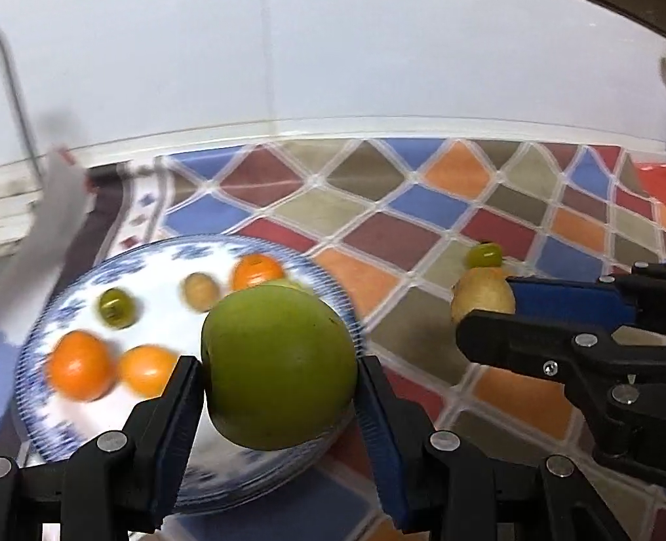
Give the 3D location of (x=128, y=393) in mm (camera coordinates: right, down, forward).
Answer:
(-115, 72, 202)

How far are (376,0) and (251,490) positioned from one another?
41.6 cm

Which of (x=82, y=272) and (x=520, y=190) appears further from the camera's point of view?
(x=520, y=190)

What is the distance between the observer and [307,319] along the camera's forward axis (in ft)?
0.358

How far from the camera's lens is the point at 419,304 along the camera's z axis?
0.912 feet

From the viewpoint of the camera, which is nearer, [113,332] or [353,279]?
[113,332]

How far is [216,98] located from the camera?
368 mm

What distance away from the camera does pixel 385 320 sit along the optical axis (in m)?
0.265

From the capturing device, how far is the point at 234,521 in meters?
0.156

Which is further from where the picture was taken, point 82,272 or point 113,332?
point 82,272

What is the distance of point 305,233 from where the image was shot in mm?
341

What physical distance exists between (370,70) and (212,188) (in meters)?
0.208

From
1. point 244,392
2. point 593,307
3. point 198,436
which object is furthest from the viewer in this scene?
point 198,436

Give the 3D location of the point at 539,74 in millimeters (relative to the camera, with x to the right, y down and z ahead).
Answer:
(271, -242, 419)

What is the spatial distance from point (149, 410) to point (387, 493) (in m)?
0.062

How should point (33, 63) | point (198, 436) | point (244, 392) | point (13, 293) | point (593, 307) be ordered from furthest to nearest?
point (33, 63)
point (13, 293)
point (198, 436)
point (593, 307)
point (244, 392)

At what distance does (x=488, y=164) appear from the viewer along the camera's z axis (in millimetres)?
434

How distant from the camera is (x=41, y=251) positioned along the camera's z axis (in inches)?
10.51

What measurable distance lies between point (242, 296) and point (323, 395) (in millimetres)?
37

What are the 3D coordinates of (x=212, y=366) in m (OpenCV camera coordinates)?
(-0.032, 0.026, 0.104)

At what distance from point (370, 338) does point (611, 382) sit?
176mm

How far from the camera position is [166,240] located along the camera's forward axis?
0.995 feet

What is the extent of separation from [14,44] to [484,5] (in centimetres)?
50.3
